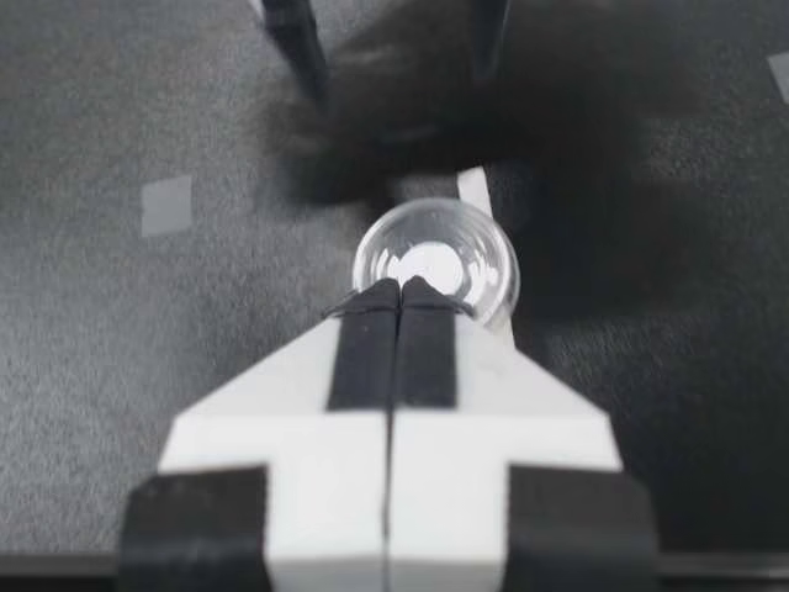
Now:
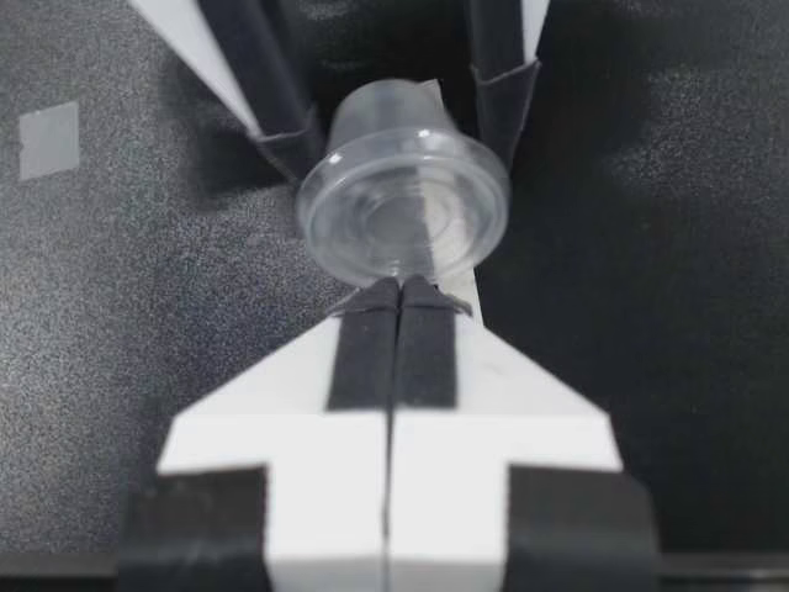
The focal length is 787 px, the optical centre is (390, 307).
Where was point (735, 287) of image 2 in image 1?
[724, 338]
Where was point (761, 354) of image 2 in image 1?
[744, 392]
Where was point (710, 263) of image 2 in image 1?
[704, 318]
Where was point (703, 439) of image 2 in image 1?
[697, 458]
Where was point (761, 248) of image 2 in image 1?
[745, 308]
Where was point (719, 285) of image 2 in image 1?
[711, 336]
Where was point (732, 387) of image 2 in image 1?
[721, 418]
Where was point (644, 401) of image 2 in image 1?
[649, 427]
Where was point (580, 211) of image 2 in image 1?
[599, 274]
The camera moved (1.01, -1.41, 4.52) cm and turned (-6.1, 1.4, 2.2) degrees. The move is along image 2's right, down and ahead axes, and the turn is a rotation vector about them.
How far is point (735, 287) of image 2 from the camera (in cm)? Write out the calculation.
In image 1: (724, 338)
Lens distortion: small
Corrected for the turn = (724, 338) rotated by (6.1, -1.4, -2.2) degrees = (702, 242)
Disparity in y = 242 − 287 = -45 px
Pixels from centre = 242 − 307 = -65 px
Depth = (focal length × move down − pixels from centre × move ahead) / disparity = (787 × (-1.41) − (-65) × 4.52) / (-45) = (-1109.67 − (-293.8)) / (-45) = -815.87 / (-45) = 18.1 cm
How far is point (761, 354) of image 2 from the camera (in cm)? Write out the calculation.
In image 1: (744, 392)
Lens distortion: small
Corrected for the turn = (744, 392) rotated by (6.1, -1.4, -2.2) degrees = (721, 294)
Disparity in y = 294 − 354 = -60 px
Pixels from centre = 294 − 307 = -13 px
Depth = (focal length × move down − pixels from centre × move ahead) / disparity = (787 × (-1.41) − (-13) × 4.52) / (-60) = (-1109.67 − (-58.76)) / (-60) = -1050.91 / (-60) = 17.5 cm
